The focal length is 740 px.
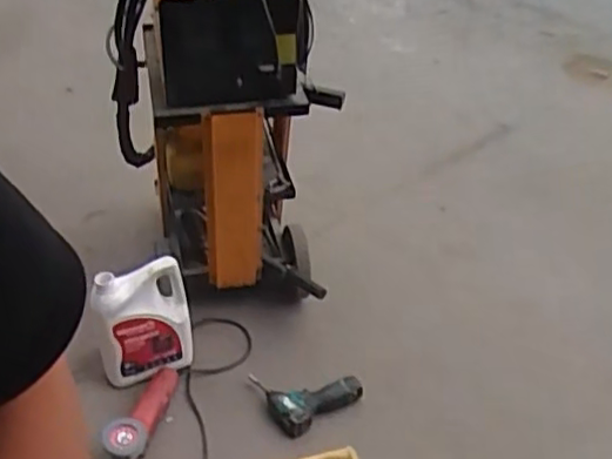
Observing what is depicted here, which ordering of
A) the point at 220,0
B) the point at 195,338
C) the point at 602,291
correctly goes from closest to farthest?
the point at 220,0 → the point at 195,338 → the point at 602,291

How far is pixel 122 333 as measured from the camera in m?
1.589

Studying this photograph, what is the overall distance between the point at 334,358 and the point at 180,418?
16.26 inches

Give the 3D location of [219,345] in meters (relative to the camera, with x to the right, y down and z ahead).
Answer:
(-0.211, 0.281, 1.776)

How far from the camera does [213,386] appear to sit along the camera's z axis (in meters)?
1.703

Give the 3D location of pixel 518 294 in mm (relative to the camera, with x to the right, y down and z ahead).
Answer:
(572, 174, 2045)

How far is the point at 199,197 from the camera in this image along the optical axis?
1766 millimetres

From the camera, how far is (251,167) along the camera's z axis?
1.677 meters

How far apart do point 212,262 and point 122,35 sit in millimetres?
594

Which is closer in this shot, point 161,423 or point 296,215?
point 161,423

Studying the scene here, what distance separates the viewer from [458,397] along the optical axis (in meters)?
1.760

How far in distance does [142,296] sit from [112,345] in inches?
5.30

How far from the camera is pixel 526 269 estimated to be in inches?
81.21

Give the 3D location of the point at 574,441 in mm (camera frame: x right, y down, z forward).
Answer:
(592, 470, 1684)

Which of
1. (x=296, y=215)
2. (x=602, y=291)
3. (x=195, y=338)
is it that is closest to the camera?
(x=195, y=338)

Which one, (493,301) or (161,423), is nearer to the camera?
(161,423)

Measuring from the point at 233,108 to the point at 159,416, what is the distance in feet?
2.275

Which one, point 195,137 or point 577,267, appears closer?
point 195,137

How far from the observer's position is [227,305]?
1.847 meters

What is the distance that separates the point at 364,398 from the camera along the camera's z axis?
172.9cm

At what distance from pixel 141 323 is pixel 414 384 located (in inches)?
26.50

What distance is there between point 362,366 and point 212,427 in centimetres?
41.0

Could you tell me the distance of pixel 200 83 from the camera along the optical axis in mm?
1573
